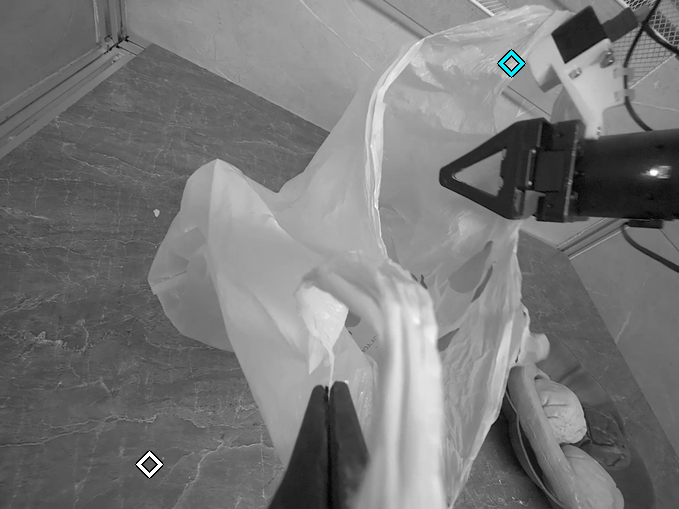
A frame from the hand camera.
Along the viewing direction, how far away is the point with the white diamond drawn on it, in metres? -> ~0.223m.
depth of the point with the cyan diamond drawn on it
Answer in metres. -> ~0.214m.
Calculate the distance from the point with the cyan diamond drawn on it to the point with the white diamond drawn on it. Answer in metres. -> ~0.400m.
